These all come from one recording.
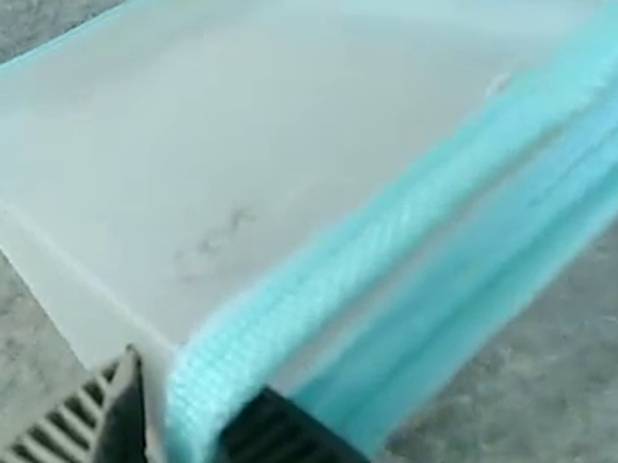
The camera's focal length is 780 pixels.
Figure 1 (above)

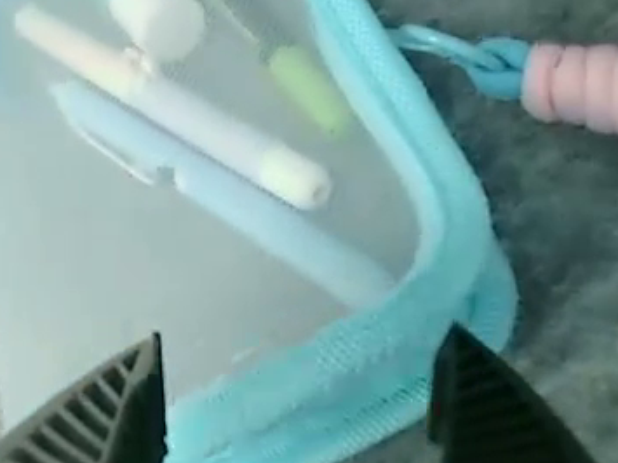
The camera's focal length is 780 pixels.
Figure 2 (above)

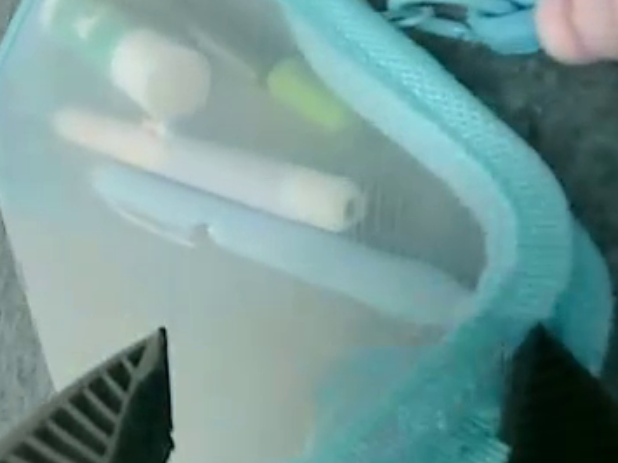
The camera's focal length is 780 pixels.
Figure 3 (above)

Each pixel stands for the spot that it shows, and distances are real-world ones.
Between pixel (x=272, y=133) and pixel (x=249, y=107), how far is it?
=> 14 mm
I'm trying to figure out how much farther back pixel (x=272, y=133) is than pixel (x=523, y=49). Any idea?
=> 59 mm
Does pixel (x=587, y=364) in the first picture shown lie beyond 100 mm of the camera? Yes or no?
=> yes
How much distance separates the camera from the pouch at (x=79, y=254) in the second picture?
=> 209 mm
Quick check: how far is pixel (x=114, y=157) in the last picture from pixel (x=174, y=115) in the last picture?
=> 38 mm
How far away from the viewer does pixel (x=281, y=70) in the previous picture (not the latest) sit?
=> 187 mm
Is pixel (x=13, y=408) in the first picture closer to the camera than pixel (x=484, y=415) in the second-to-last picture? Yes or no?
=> no
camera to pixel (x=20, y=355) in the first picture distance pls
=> 224 mm
